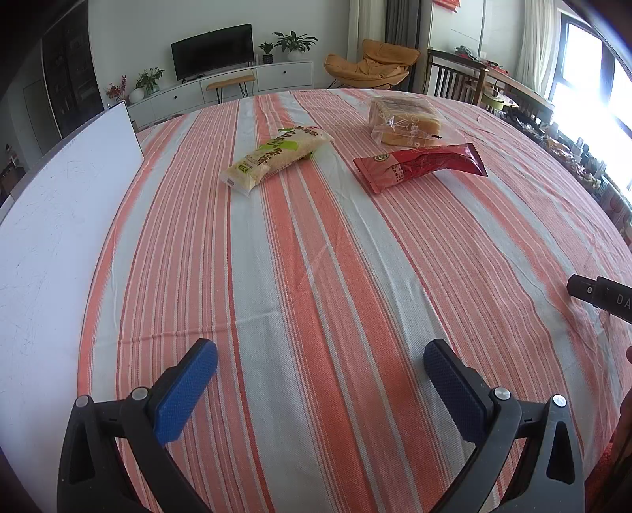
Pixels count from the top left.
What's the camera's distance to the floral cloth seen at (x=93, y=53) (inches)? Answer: not in this picture
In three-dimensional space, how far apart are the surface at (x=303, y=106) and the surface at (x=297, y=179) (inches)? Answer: 9.4
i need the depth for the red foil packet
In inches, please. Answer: 6.9
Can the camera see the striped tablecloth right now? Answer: yes
